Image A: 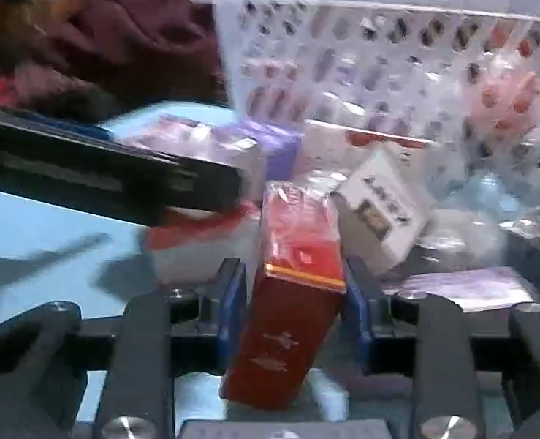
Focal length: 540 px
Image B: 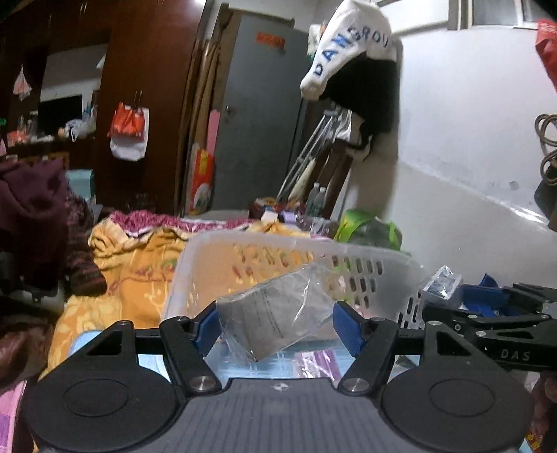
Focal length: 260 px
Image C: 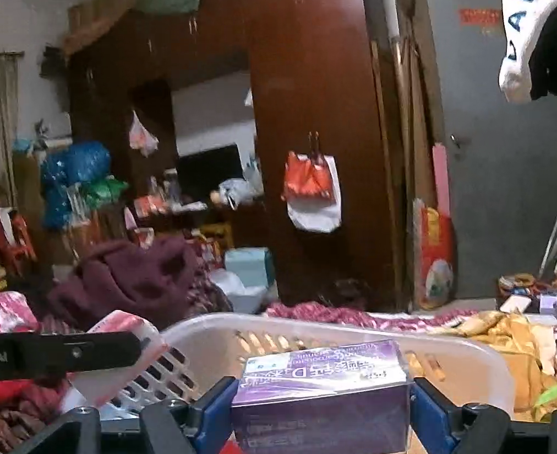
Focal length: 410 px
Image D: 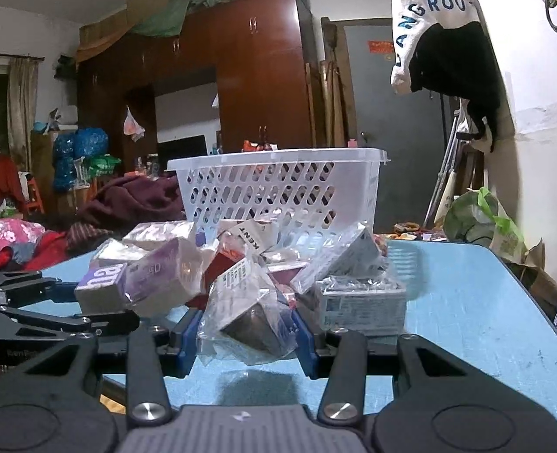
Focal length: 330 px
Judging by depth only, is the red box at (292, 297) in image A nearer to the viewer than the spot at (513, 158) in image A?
Yes.

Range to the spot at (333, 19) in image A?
10.7 inches.

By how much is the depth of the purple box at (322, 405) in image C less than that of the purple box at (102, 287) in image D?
4.0 inches.

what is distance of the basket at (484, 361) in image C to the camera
9.7 inches.

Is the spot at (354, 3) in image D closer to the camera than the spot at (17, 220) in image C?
Yes.

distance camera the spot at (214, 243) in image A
9.3 inches.

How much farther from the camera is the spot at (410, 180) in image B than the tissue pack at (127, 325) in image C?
30.9 inches.

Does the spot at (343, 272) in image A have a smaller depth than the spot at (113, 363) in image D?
No.

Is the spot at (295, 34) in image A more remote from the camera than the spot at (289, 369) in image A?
Yes.

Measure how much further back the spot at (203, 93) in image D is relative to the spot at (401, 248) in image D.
110.0 inches.

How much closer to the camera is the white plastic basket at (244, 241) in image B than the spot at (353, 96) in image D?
92.1 inches.

